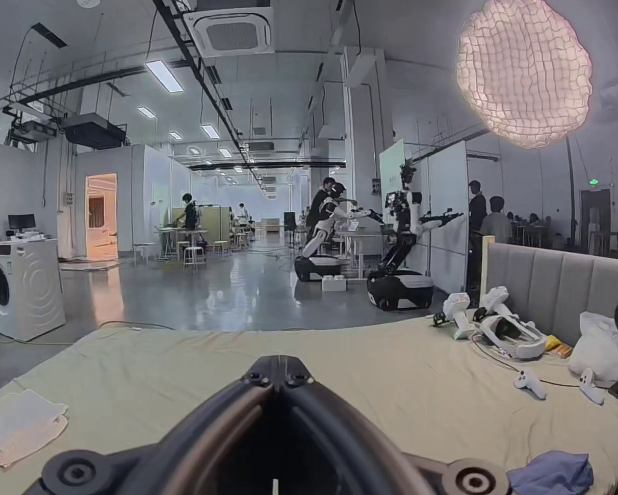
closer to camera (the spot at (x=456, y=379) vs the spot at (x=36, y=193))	the spot at (x=456, y=379)
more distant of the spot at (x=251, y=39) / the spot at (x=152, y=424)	the spot at (x=251, y=39)
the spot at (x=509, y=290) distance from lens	115.9 centimeters
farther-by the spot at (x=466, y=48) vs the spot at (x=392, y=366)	31.8 centimeters
